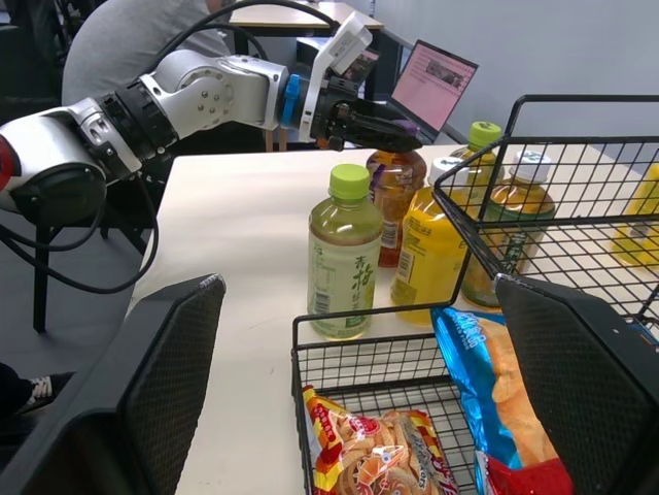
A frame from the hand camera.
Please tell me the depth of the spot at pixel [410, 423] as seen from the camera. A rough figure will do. about 10 inches
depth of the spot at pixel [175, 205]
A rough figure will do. about 21 inches
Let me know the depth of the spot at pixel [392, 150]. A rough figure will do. about 15 inches
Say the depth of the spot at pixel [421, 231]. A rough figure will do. about 13 inches
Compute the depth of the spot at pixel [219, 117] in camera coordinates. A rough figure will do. about 14 inches
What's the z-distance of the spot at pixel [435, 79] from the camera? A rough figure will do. about 45 inches
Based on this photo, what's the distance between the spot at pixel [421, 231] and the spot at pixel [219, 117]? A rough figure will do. about 8 inches
